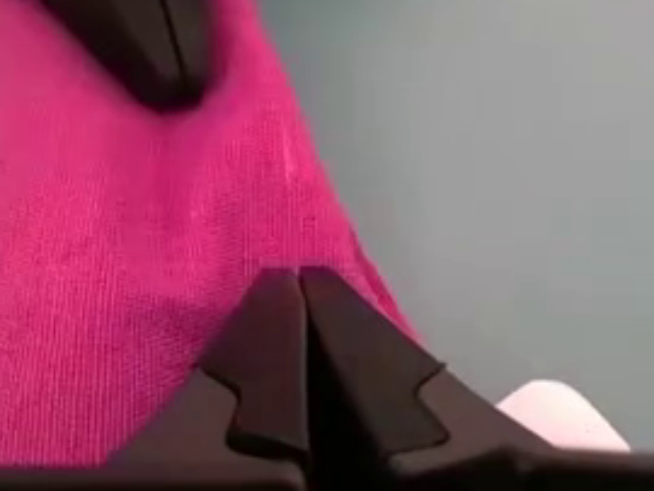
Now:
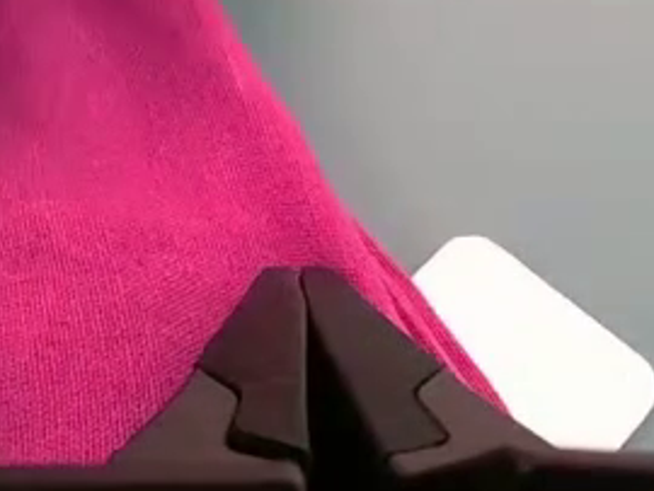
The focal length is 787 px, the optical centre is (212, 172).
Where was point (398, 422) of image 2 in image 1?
on the gripper
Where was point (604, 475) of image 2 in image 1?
on the gripper
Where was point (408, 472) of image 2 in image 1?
on the gripper
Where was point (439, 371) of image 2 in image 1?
on the gripper
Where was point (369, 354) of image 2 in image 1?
on the gripper
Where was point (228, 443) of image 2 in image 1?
on the gripper
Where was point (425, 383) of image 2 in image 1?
on the gripper
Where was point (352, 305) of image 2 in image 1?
on the gripper
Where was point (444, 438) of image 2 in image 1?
on the gripper
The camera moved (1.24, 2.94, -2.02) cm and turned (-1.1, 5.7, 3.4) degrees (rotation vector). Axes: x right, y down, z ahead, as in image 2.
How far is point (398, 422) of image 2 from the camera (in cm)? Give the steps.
Same point in image 1: it moves with the camera, so can't triangulate
Depth ≈ 6.5 cm
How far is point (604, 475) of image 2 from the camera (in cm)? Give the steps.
Same point in image 1: it moves with the camera, so can't triangulate
Depth ≈ 3.6 cm
